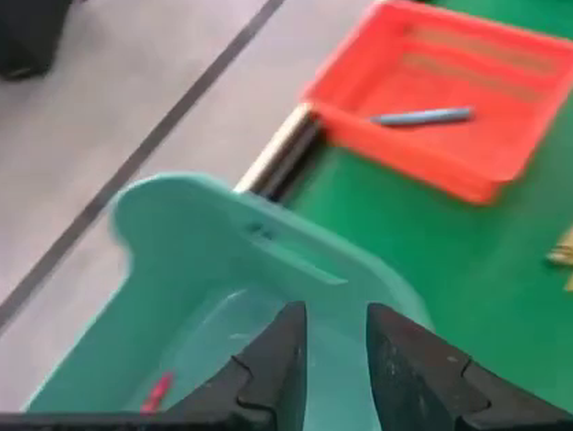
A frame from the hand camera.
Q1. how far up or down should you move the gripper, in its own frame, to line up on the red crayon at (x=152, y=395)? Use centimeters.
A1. down 14.2 centimetres

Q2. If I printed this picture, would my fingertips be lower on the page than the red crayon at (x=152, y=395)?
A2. no

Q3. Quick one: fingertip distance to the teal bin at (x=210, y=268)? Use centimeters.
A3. 19.3 centimetres

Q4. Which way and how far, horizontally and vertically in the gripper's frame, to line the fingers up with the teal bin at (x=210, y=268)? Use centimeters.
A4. left 6.7 centimetres, then down 5.8 centimetres

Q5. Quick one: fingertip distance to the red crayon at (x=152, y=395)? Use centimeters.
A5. 23.1 centimetres

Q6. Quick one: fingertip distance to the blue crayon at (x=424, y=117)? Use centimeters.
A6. 27.1 centimetres

